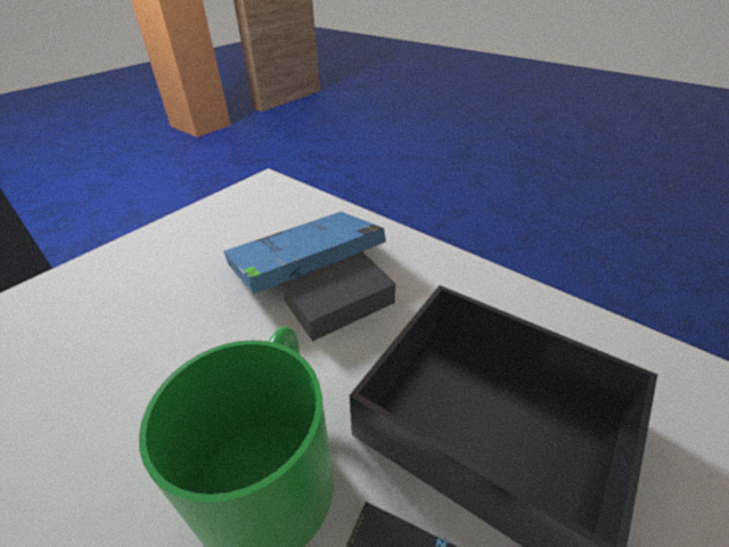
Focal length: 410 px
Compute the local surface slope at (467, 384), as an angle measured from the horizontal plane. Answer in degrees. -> 0
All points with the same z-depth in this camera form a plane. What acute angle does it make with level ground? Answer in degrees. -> 50
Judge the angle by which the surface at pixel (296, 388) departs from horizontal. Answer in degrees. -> 90
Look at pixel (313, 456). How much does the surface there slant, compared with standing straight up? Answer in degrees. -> 0
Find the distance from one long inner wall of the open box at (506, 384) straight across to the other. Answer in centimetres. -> 11.7
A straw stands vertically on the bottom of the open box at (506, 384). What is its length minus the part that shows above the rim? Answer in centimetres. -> 4.4
